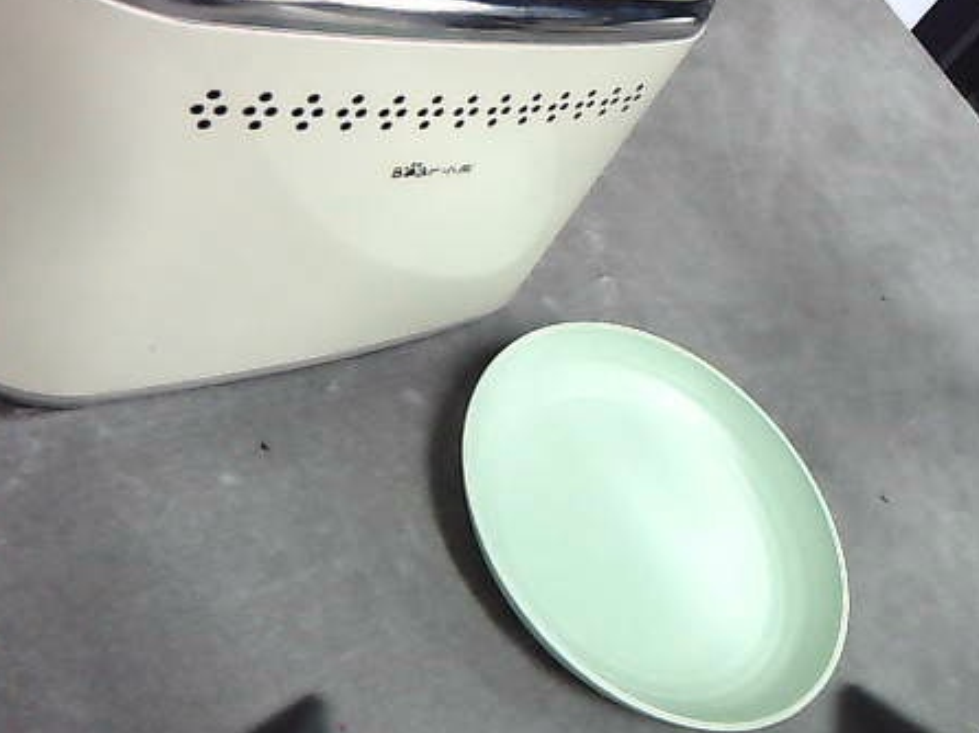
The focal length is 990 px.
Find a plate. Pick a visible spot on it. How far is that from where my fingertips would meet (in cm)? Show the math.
Where the fingertips would meet: at (593, 716), depth ~ 12.3 cm
Plate: at (659, 532), depth ~ 46.1 cm
Ahead = object depth - fingertip depth = 46.1 - 12.3 = 33.8 cm
Right of the fingertips ~ 3.4 cm
Down from the fingertips ~ -0.4 cm
Straight-line distance = sqrt(ahead**2 + right**2 + down**2) = sqrt(33.8**2 + 3.4**2 + (-0.4)**2) = 34.0 cm
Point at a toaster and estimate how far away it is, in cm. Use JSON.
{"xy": [176, 167], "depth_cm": 25.6}
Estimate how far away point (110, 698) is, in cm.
30.4
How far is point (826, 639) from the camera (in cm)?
46.0
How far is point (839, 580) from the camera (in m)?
0.480
